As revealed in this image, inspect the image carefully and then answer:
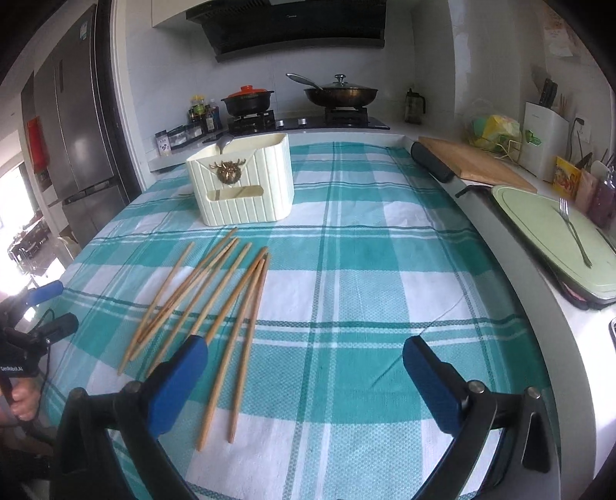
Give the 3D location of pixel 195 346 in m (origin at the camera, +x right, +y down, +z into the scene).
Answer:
(-0.049, 0.036, 0.093)

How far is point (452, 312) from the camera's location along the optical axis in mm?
213

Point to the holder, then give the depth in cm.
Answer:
(243, 185), 33.4 cm

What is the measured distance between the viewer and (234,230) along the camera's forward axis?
364 mm

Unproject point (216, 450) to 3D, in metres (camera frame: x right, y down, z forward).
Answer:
(-0.068, 0.144, 0.133)

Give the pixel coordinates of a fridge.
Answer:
(81,142)

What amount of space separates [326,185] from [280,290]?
0.290 m

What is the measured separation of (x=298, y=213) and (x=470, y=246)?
0.280 meters

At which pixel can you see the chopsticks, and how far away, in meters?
(209, 307), 0.246 meters

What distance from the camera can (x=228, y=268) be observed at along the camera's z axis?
298 millimetres

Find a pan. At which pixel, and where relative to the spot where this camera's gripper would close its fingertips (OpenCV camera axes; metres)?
[341,94], offset (0.141, -0.694, 0.596)

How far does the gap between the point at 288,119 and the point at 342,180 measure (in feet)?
2.564

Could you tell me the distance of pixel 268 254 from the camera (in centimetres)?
30.5

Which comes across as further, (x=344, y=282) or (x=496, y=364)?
(x=344, y=282)

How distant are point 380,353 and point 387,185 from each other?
370 millimetres

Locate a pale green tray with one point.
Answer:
[554, 239]

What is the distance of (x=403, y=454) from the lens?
0.122 m

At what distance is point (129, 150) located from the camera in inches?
26.89

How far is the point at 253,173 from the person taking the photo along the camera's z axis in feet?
1.054

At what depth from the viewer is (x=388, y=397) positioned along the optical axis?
0.162m

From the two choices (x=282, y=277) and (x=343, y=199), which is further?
(x=343, y=199)

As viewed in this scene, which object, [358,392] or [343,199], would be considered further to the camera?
[343,199]

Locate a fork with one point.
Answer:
[574, 231]
